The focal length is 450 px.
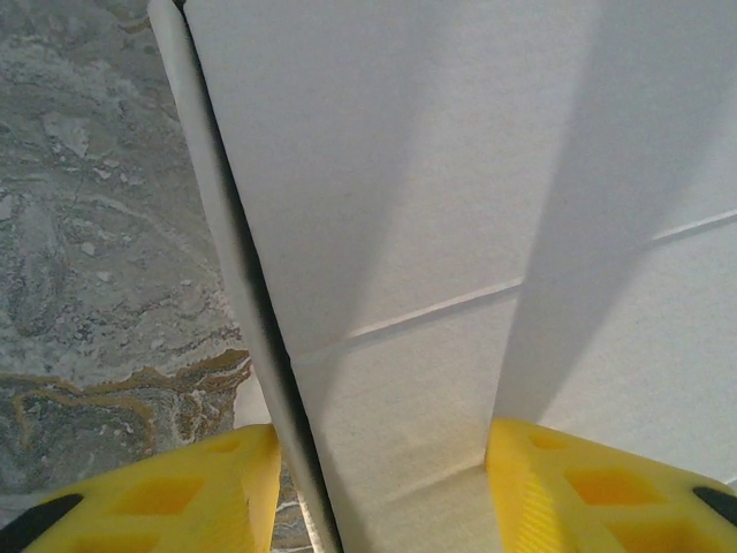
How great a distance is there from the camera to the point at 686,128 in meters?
0.104

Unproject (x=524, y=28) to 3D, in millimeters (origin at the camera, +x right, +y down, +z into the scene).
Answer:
(32, -52, 94)

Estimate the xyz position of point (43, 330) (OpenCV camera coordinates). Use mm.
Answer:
(-73, 12, 98)

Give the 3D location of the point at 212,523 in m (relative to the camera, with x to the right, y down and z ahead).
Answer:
(-0.022, 0.033, 0.060)

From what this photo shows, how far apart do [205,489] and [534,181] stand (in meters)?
0.083

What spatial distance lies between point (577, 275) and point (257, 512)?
79mm

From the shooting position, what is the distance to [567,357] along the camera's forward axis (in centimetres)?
9.7

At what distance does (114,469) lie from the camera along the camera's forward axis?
0.101 meters

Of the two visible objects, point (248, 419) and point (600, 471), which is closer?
point (600, 471)

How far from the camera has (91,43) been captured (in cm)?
10.1

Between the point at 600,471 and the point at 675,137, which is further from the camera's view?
the point at 675,137

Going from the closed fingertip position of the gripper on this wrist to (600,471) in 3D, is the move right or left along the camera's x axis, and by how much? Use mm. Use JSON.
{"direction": "right", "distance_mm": 34}

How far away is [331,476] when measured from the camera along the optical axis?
0.291 ft

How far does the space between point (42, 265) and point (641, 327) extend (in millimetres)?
135

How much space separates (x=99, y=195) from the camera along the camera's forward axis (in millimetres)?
101

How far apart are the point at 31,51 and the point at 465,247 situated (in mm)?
104

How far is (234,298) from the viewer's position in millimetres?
105

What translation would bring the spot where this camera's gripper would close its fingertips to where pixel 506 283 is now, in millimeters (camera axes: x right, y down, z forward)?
(26, -34, 0)

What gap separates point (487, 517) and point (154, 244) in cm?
9.5

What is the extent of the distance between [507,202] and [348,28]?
0.046 m

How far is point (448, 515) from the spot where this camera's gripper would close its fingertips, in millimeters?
20

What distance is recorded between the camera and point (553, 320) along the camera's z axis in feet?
0.315

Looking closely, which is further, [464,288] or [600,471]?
[464,288]

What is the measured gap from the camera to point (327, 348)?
0.282 feet
